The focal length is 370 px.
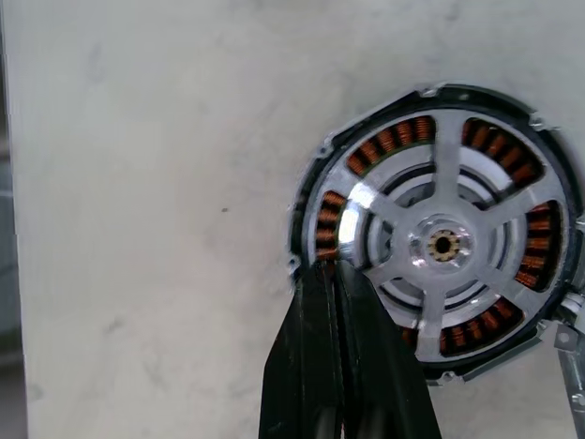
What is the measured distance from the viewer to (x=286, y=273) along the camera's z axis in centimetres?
13.1

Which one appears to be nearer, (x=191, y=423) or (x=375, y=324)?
(x=375, y=324)

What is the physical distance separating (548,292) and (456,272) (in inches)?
0.97

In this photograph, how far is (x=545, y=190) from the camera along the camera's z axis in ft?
0.31

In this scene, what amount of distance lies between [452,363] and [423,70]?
0.10 metres

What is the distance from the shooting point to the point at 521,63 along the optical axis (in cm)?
13.0

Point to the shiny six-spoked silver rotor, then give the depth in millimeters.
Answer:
(445,246), 97 millimeters

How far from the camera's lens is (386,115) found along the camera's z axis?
0.10 meters

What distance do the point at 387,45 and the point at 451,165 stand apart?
0.06m

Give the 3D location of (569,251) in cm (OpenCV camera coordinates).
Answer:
(7.2, 0.8, 9.5)

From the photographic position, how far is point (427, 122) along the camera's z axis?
96 millimetres

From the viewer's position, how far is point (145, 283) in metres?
0.13

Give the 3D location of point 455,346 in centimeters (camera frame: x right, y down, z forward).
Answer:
(4.4, 3.5, 10.1)

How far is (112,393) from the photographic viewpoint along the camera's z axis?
137 mm

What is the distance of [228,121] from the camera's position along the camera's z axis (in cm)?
12.8

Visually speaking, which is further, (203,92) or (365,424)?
(203,92)

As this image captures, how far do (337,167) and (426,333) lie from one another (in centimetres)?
5.1

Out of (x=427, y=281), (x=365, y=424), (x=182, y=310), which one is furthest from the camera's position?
(x=182, y=310)
